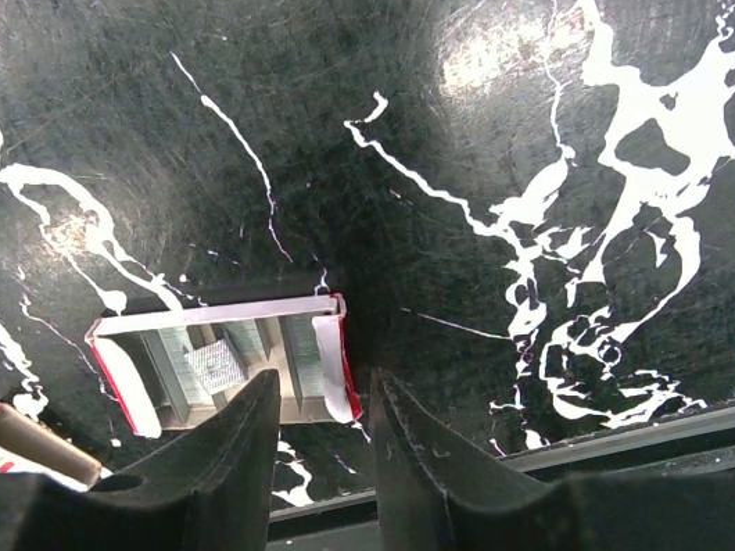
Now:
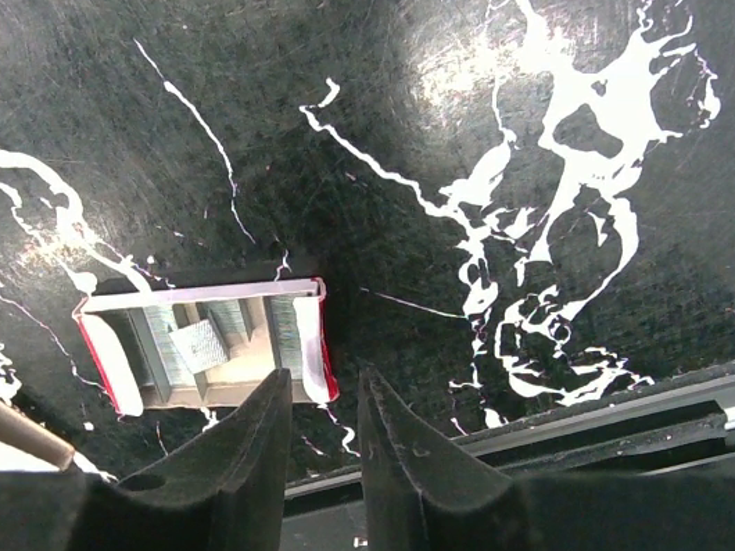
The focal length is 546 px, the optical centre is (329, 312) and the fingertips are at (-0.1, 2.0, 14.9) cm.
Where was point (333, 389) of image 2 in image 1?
[356, 406]
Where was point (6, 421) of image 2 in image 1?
[32, 436]
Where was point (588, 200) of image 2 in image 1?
[649, 219]
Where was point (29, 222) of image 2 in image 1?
[58, 240]
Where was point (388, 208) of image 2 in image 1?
[434, 227]
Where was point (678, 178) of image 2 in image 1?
out of view
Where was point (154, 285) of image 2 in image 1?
[186, 303]
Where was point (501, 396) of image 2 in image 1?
[543, 417]
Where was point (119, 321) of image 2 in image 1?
[133, 343]
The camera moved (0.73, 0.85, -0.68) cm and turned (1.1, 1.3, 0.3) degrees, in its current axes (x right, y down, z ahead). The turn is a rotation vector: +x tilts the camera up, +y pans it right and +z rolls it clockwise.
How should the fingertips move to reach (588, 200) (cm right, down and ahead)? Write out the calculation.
Match in image 1: (649, 219)
Lens distortion: small
Corrected for the turn = (649, 219) rotated by (-1.1, -1.3, -0.3) degrees = (631, 229)
Shift in x = 631 - 588 = 43 px
Pixels from centre = 631 - 329 = 302 px
Depth = (focal length * move right - pixels from centre * move ahead) / shift = (546 * 0.73 - 302 * (-0.68)) / 43 = (398.58 - (-205.36)) / 43 = 603.94 / 43 = 14.0 cm
Right of the camera = (x - centre x) * depth / focal length = (588 - 329) * 14.0 / 546 = 6.6 cm
Down from the camera = (y - centre y) * depth / focal length = (200 - 312) * 14.0 / 546 = -2.9 cm
From the fingertips = (right, down, depth) - fingertips = (6.6, -2.9, 14.0) - (-0.1, 2.0, 14.9) = (6.7, -4.9, -0.9) cm
Between the fingers? no
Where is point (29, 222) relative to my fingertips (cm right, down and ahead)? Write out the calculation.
Match in image 1: (58, 240)
Lens distortion: small
Corrected for the turn = (58, 240) rotated by (-1.1, -1.3, -0.3) degrees = (43, 251)
Shift in y = 251 - 222 = 29 px
Pixels from centre = 251 - 312 = -61 px
Depth = (focal length * move down - pixels from centre * move ahead) / shift = (546 * 0.85 - (-61) * (-0.68)) / 29 = (464.1 - 41.48) / 29 = 422.62 / 29 = 14.6 cm
Right of the camera = (x - centre x) * depth / focal length = (29 - 329) * 14.6 / 546 = -8.0 cm
Down from the camera = (y - centre y) * depth / focal length = (222 - 312) * 14.6 / 546 = -2.4 cm
From the fingertips = (right, down, depth) - fingertips = (-8.0, -2.4, 14.6) - (-0.1, 2.0, 14.9) = (-7.9, -4.4, -0.3) cm
Between the fingers? no
